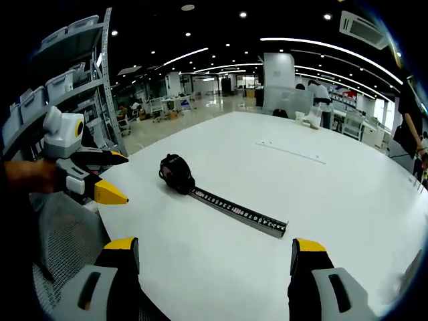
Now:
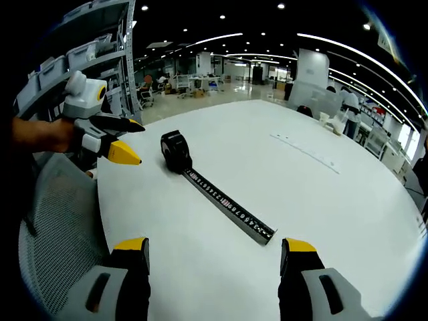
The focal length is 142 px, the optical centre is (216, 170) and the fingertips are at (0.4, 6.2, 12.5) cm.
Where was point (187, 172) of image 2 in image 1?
[192, 192]
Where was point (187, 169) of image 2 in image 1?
[191, 188]
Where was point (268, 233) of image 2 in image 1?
[281, 226]
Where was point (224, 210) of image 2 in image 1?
[237, 217]
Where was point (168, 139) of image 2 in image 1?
[169, 163]
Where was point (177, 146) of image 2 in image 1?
[178, 168]
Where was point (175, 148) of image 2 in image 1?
[178, 171]
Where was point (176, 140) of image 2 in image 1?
[177, 163]
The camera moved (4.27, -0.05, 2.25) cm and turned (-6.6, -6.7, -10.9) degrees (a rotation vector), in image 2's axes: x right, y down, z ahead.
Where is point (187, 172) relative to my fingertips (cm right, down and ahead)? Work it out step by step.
In image 1: (192, 192)
Lens distortion: small
With the camera's turn undone = (192, 192) rotated by (6.6, 6.7, 10.9) degrees = (207, 172)
Parallax in x = 207 − 187 = 20 px
Pixels from centre = 207 − 216 = -9 px
Depth = (focal length × move right − pixels from centre × move ahead) / parallax = (142 × 4.27 − (-9) × 2.25) / 20 = (606.34 − (-20.25)) / 20 = 626.59 / 20 = 31.3 cm
Right of the camera = (x − centre x) × depth / focal length = (187 − 216) × 31.3 / 142 = -6.4 cm
Down from the camera = (y − centre y) × depth / focal length = (172 − 170) × 31.3 / 142 = 0.4 cm
From the fingertips = (right, down, depth) − fingertips = (-6.4, 0.4, 31.3) − (0.4, 6.2, 12.5) = (-6.8, -5.8, 18.8) cm
Between the fingers? no
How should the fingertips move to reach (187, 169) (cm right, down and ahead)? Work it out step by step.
In image 1: (191, 188)
Lens distortion: small
With the camera's turn undone = (191, 188) rotated by (6.6, 6.7, 10.9) degrees = (207, 168)
Parallax in x = 207 − 187 = 20 px
Pixels from centre = 207 − 216 = -9 px
Depth = (focal length × move right − pixels from centre × move ahead) / parallax = (142 × 4.27 − (-9) × 2.25) / 20 = (606.34 − (-20.25)) / 20 = 626.59 / 20 = 31.3 cm
Right of the camera = (x − centre x) × depth / focal length = (187 − 216) × 31.3 / 142 = -6.4 cm
Down from the camera = (y − centre y) × depth / focal length = (169 − 170) × 31.3 / 142 = -0.2 cm
From the fingertips = (right, down, depth) − fingertips = (-6.4, -0.2, 31.3) − (0.4, 6.2, 12.5) = (-6.8, -6.4, 18.8) cm
Between the fingers? no
